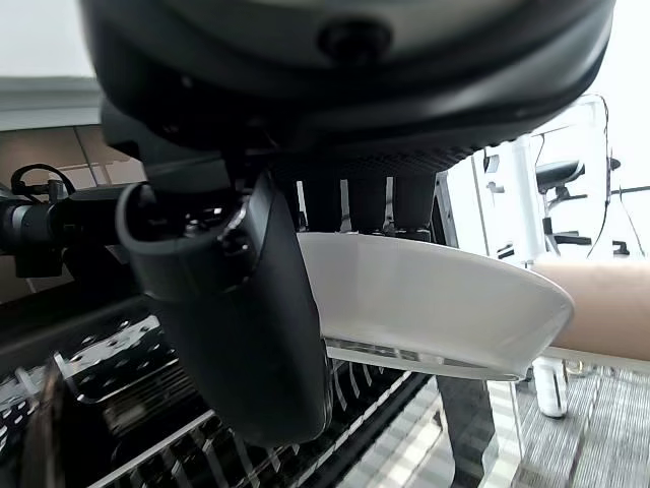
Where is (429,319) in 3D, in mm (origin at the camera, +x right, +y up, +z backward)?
(35, -22, -102)

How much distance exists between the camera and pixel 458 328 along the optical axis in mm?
104

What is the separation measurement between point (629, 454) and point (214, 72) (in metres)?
0.955

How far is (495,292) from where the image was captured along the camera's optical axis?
4.07 inches

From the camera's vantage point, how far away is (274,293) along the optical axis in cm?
6.4

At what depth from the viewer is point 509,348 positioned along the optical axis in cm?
11.0

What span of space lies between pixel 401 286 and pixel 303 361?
0.042 metres

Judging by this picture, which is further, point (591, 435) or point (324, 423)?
point (591, 435)

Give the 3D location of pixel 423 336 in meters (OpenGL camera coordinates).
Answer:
(0.033, -0.027, -0.103)

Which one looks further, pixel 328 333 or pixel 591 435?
pixel 591 435

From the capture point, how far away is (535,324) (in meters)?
0.109

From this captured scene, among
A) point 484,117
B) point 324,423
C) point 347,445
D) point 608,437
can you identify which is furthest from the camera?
point 608,437

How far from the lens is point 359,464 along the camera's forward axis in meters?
0.315

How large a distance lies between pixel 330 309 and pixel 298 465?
9.71 inches

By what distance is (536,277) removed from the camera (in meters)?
0.103

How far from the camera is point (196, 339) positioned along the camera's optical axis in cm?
6.4

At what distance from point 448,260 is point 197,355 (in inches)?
3.09

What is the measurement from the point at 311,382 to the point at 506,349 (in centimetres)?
7.5

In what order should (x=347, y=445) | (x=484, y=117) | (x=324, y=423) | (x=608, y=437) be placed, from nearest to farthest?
1. (x=484, y=117)
2. (x=324, y=423)
3. (x=347, y=445)
4. (x=608, y=437)

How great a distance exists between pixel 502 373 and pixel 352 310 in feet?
0.227

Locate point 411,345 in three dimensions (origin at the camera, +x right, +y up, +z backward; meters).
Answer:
(0.029, -0.031, -0.103)

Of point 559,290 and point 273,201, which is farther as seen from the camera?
point 559,290

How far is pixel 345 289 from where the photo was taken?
10.1cm
